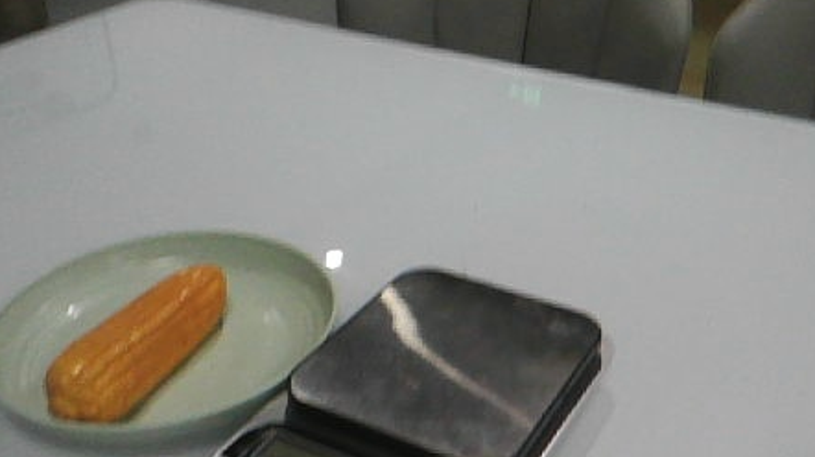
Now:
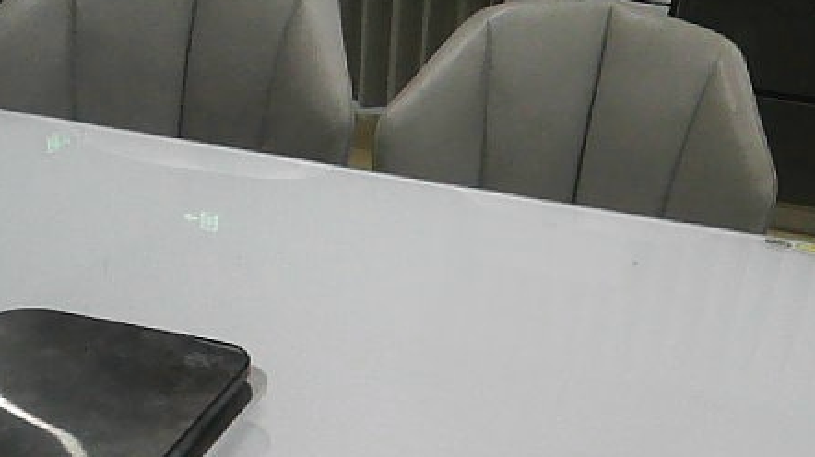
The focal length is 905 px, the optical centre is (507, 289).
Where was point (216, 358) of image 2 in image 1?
[574, 328]
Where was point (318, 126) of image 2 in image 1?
[654, 42]
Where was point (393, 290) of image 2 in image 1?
[727, 248]
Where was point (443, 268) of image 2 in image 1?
[777, 223]
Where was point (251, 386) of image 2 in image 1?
[601, 354]
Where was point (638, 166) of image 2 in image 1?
out of view
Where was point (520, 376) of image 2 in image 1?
out of view
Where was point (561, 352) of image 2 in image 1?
out of view
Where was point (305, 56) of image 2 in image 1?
out of view
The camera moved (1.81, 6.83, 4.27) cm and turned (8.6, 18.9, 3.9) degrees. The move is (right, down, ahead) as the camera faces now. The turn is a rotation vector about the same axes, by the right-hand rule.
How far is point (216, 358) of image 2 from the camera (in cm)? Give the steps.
Match in image 1: (574, 328)
Lens distortion: small
With the camera's turn undone = (574, 328) rotated by (-8.6, -18.9, -3.9) degrees = (276, 476)
Disparity in y = 476 - 358 = 118 px
Pixels from centre = 476 - 289 = 187 px
Depth = (focal length · move down - pixels from centre · move ahead) / disparity = (905 · 6.83 - 187 · 4.27) / 118 = (6181.15 - 798.49) / 118 = 5382.66 / 118 = 45.6 cm
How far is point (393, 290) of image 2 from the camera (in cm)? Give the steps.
Match in image 1: (727, 248)
Lens distortion: small
With the camera's turn undone = (727, 248) rotated by (-8.6, -18.9, -3.9) degrees = (425, 380)
Disparity in y = 380 - 290 = 90 px
Pixels from centre = 380 - 289 = 91 px
Depth = (focal length · move down - pixels from centre · move ahead) / disparity = (905 · 6.83 - 91 · 4.27) / 90 = (6181.15 - 388.57) / 90 = 5792.58 / 90 = 64.4 cm
